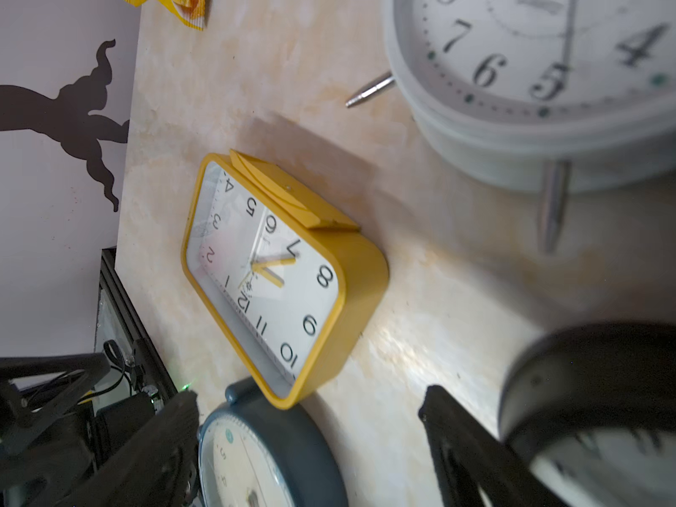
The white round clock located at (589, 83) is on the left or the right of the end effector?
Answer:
Right.
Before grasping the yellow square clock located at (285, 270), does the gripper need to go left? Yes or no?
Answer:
Yes.
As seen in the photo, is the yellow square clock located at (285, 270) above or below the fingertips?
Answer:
Above.
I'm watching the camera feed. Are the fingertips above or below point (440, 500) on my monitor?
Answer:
Above.
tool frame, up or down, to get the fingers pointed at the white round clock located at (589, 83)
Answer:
Up.
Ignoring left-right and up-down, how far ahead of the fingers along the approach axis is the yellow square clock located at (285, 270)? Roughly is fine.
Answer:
8 cm.
